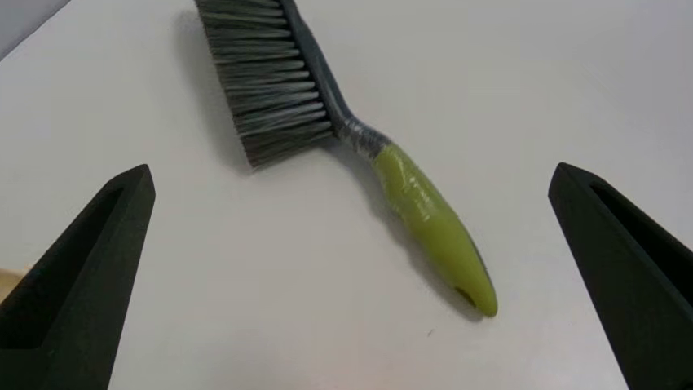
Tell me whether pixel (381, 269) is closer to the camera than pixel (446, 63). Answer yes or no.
Yes.

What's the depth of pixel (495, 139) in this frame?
Approximately 0.358 m.

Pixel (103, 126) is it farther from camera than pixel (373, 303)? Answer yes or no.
Yes.

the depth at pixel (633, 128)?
Approximately 0.357 m.

